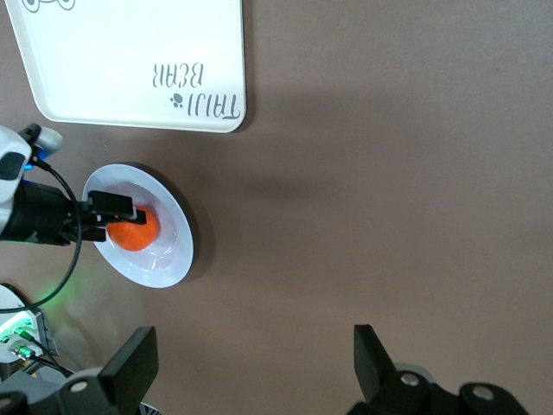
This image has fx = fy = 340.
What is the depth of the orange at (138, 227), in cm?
53.8
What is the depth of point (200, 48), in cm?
41.6
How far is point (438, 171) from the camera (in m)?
0.371
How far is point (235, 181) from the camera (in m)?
0.474
